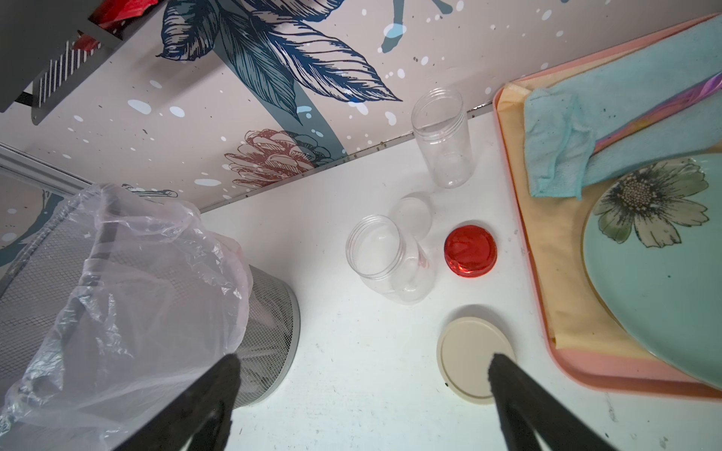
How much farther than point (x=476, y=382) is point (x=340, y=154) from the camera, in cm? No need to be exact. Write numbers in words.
Twenty-seven centimetres
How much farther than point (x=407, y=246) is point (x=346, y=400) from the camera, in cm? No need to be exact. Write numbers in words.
Eight centimetres
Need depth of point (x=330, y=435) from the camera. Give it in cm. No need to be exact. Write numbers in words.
Thirty-two centimetres
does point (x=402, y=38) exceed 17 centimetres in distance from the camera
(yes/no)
Yes
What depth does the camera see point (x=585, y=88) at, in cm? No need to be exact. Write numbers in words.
Thirty-two centimetres
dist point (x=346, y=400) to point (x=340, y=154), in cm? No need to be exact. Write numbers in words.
Forty-one centimetres
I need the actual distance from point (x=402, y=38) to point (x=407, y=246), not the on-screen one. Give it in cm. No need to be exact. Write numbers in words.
Twenty-nine centimetres
